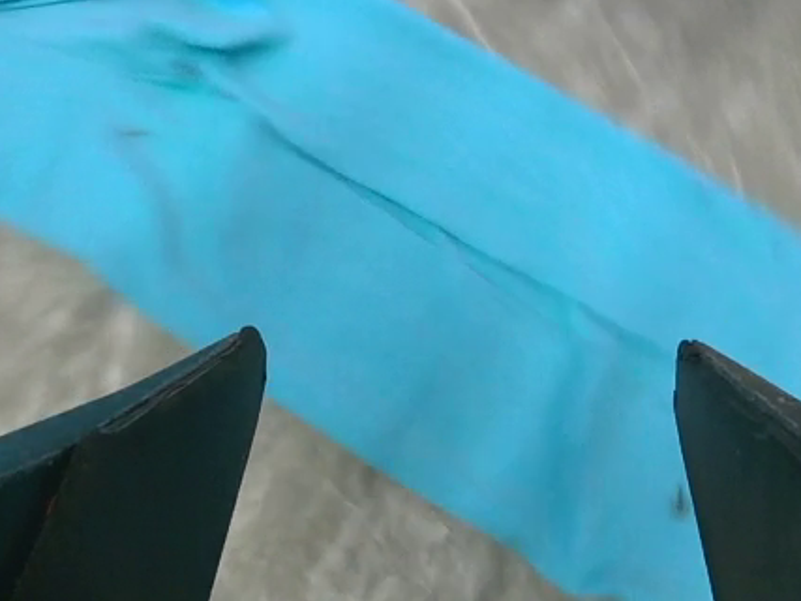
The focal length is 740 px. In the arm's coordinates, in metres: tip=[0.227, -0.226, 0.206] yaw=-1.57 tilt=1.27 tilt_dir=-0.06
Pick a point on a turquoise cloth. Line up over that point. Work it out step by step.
Turquoise cloth: pixel (471, 267)
Spot straight below the gripper: (396, 467)
Error right in the image ≈ 0.030 m
Error up in the image ≈ 0.096 m
Image right, in the arm's axes = (cos(yaw), sin(yaw)) = (cos(-1.57), sin(-1.57)) = (0.001, -1.000)
Image up, in the arm's axes = (-sin(yaw), cos(yaw)) = (1.000, 0.001)
Move = error right · image right + error up · image up = 0.030 · (0.001, -1.000) + 0.096 · (1.000, 0.001) = (0.096, -0.030) m
Goal = tip + move = (0.227, -0.226) + (0.096, -0.030) = (0.323, -0.256) m
Length of the move = √(0.096² + (-0.030)²) = 0.101 m
Lined up before the move (within 0.02 m)? 0.101 ≥ 0.02, so no
